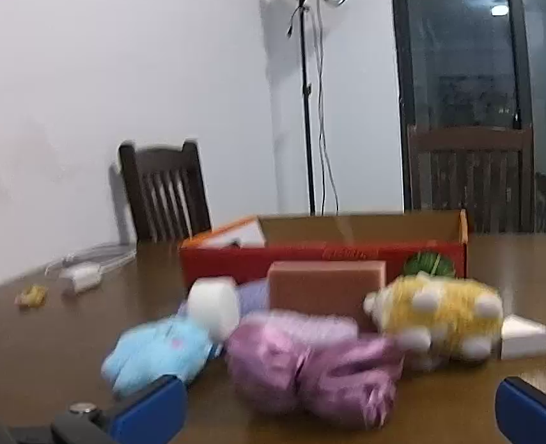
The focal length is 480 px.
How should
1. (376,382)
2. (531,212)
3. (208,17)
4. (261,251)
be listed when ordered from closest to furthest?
(376,382), (261,251), (531,212), (208,17)

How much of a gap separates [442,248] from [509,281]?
0.488 feet

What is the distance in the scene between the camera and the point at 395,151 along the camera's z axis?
2.103 metres

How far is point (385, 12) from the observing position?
2016 millimetres

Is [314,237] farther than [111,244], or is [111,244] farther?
[111,244]

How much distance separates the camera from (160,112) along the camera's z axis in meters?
1.356

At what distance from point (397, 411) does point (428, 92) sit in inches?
82.64

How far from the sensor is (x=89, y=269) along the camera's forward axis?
2.268 feet

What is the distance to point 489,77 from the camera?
2024 mm

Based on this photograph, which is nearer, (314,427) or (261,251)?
(314,427)

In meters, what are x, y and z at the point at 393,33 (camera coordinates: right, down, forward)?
(0.526, -0.881, 2.023)

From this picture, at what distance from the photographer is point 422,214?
65.8cm

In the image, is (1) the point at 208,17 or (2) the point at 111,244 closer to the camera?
(2) the point at 111,244

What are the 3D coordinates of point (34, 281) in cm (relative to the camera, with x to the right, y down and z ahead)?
(-43.8, 9.7, 78.2)

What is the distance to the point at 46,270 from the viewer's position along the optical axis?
0.856 meters

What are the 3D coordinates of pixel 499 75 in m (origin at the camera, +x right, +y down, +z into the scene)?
(1.047, -0.727, 2.007)

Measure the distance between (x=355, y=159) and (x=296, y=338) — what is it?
6.220 feet

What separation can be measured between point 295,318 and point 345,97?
1.900 meters

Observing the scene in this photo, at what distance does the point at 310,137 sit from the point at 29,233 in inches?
59.19

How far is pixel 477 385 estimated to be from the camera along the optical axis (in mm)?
297

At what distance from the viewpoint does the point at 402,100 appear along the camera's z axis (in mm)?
2090

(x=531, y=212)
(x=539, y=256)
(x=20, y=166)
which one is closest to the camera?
(x=539, y=256)

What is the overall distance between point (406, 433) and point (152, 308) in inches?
15.04
